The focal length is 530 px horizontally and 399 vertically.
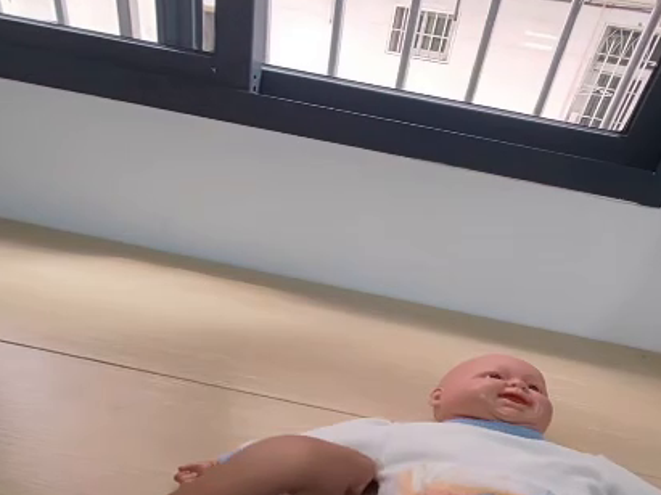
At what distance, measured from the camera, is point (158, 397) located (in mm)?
546

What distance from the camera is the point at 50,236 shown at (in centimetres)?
92.4

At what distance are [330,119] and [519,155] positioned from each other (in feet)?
0.932

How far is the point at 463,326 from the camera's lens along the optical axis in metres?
0.722

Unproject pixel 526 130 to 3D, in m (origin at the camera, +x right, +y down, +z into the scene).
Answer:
(0.268, -0.208, 0.761)

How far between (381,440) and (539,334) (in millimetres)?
441

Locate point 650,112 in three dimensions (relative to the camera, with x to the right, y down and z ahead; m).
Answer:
(0.411, -0.231, 0.702)

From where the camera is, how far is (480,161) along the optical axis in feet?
2.614

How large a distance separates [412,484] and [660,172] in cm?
65.0

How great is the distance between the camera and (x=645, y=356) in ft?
2.510

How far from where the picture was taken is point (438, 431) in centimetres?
41.2

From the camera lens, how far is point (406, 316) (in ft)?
2.376

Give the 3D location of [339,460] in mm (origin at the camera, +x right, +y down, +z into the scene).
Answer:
(2, 180, 311)

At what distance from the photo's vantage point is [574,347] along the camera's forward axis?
738mm

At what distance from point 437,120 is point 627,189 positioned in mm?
292

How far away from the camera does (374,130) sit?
844mm
